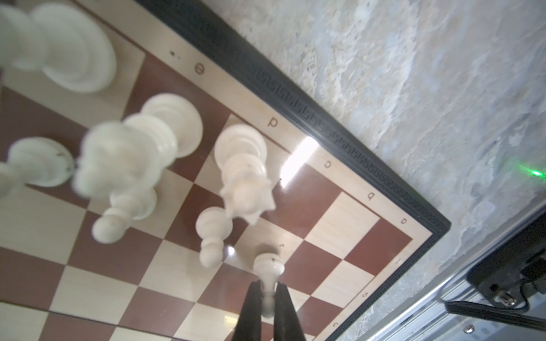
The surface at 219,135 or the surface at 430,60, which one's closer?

The surface at 219,135

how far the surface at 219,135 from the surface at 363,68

2.8 inches

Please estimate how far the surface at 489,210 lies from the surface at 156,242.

8.5 inches

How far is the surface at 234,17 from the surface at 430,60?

3.5 inches

